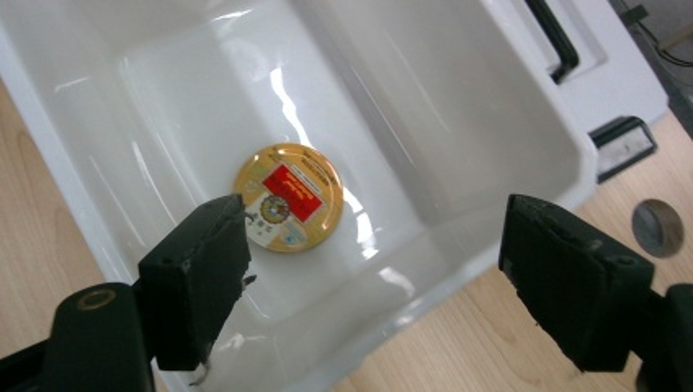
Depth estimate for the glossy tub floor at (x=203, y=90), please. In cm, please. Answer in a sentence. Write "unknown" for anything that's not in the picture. Relative to the camera, the glossy tub floor at (x=203, y=90) sits at a depth of 25.1 cm.
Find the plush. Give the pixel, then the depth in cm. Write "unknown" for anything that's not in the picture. unknown
